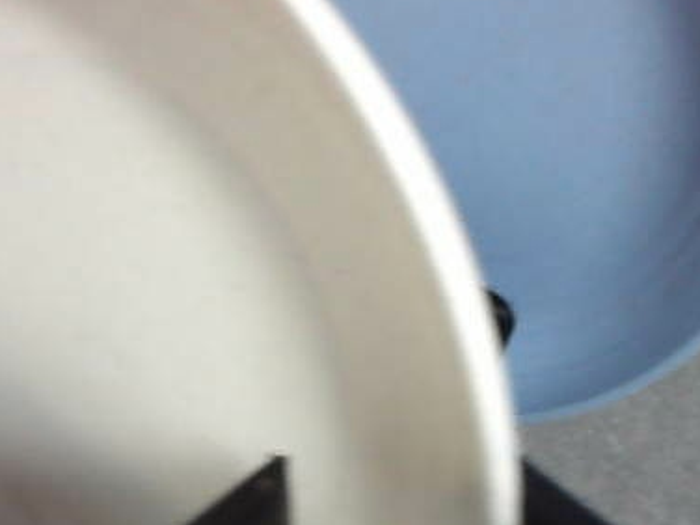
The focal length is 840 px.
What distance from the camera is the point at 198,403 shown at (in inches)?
6.60

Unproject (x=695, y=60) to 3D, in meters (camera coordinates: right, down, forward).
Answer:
(0.087, -0.051, 0.213)

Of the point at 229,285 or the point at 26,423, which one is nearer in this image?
the point at 229,285

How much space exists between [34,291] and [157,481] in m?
0.05

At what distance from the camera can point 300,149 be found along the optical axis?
13.4 centimetres

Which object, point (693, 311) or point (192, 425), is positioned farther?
point (693, 311)

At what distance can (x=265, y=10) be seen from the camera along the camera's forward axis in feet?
0.40

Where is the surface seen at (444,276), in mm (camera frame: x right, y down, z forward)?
(12, 2, 112)

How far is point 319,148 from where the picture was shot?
0.13 meters

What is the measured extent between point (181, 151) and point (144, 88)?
0.01 meters

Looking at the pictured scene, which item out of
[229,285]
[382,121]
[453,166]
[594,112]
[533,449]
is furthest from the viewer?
[533,449]

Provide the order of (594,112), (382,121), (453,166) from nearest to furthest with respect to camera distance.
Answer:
1. (382,121)
2. (594,112)
3. (453,166)

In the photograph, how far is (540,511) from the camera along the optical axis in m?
0.11

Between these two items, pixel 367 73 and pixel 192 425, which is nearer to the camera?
pixel 367 73

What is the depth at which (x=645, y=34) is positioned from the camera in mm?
222

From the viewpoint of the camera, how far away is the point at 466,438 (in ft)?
0.38

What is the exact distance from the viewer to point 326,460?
15.2 cm

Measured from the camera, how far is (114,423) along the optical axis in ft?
0.58

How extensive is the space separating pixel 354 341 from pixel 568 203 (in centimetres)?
12.2

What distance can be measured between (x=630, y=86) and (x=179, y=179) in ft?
0.43

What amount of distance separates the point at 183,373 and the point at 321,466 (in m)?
0.04

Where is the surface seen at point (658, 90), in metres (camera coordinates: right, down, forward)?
(0.081, -0.045, 0.221)
